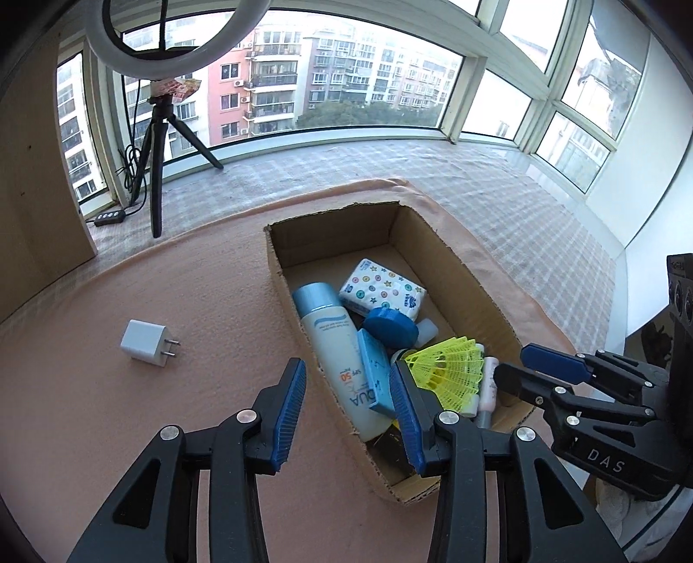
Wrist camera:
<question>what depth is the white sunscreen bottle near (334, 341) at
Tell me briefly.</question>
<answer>Roughly 23.7 cm from the viewpoint.</answer>
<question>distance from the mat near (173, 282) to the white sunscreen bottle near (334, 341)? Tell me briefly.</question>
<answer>20.7 cm or so.</answer>
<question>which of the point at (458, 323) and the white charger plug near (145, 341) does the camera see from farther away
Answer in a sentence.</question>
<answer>The point at (458, 323) is further.</answer>
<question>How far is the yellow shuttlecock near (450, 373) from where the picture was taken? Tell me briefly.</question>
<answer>21.3 cm or so.</answer>
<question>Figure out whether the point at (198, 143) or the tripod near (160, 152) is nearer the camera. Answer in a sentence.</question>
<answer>The nearer one is the tripod near (160, 152).</answer>
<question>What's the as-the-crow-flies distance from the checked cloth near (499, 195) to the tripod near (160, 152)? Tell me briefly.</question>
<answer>75.0 cm</answer>
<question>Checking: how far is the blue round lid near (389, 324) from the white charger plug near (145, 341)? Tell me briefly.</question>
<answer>Approximately 23.8 cm.</answer>
